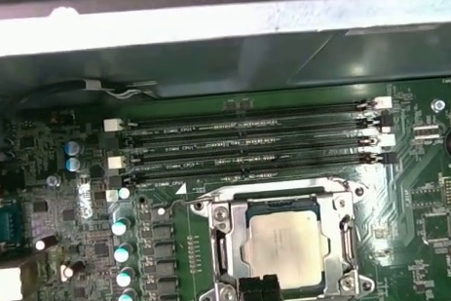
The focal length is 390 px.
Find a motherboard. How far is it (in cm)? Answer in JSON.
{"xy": [367, 194], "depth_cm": 22.7}
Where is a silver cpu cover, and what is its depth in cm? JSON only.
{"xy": [289, 230], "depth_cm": 21.7}
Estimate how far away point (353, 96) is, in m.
0.23
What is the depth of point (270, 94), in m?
0.23
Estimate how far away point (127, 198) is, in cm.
22.3
